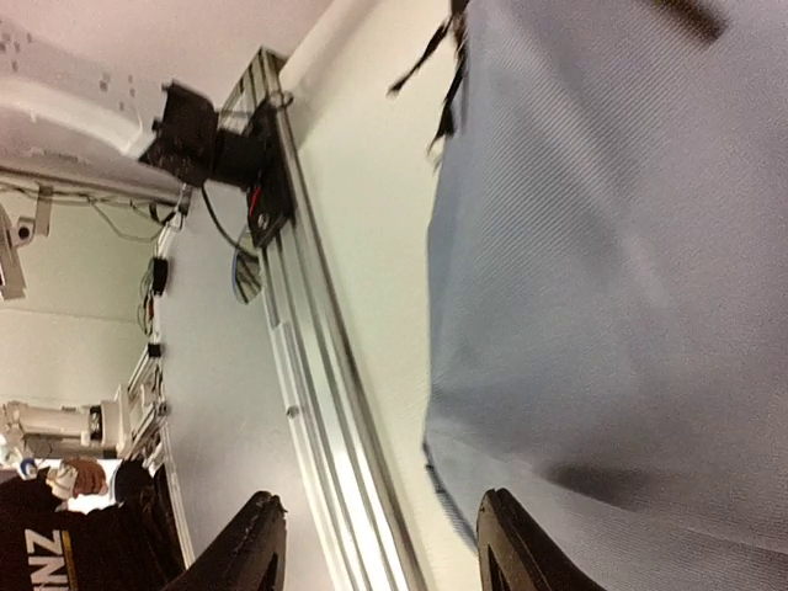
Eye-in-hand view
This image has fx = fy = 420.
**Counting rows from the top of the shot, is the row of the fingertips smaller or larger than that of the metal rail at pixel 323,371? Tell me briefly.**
The row number is larger for the fingertips.

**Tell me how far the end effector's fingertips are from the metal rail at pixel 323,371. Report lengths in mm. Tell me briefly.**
It's 255 millimeters.

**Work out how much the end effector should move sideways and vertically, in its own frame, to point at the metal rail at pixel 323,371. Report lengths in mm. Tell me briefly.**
You'd move 53 millimeters left and 120 millimeters down.

